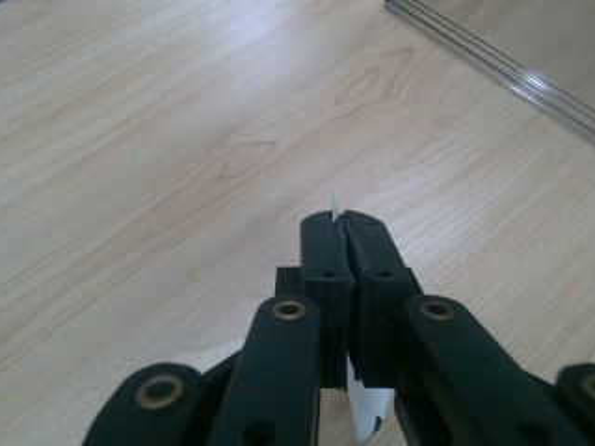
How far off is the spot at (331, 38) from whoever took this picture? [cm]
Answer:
22.5 cm.
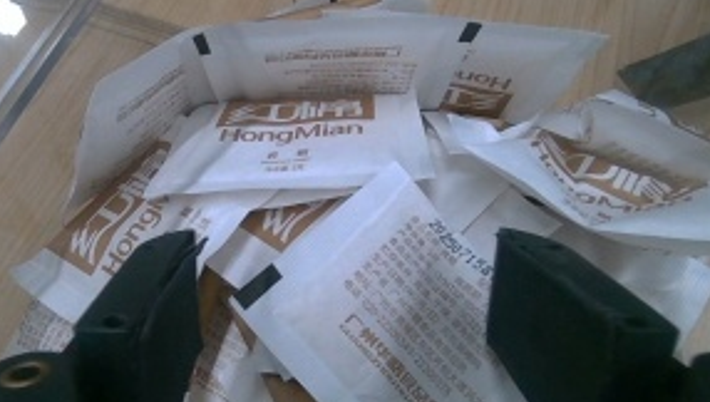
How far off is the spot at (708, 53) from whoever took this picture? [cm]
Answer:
19.2 cm.
